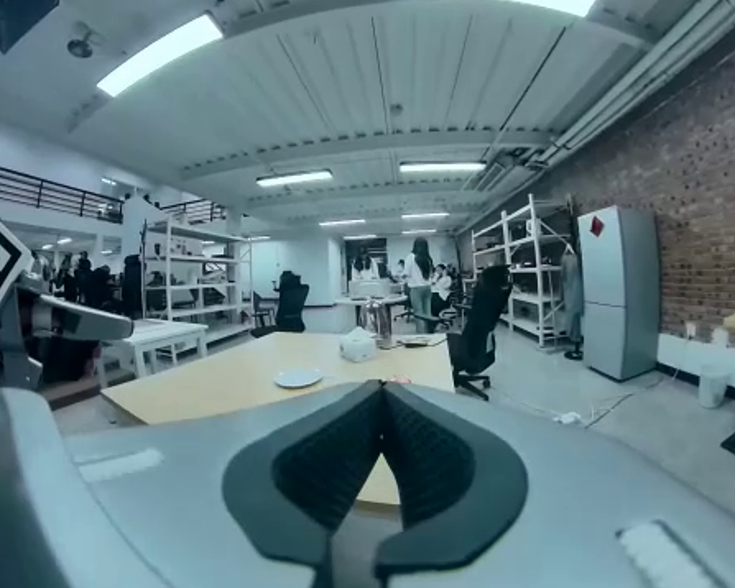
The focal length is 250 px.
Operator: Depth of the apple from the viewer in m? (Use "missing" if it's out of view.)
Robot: missing
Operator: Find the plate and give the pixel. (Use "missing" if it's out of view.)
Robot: (298, 381)
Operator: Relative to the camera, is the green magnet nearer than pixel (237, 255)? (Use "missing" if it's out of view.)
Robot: missing
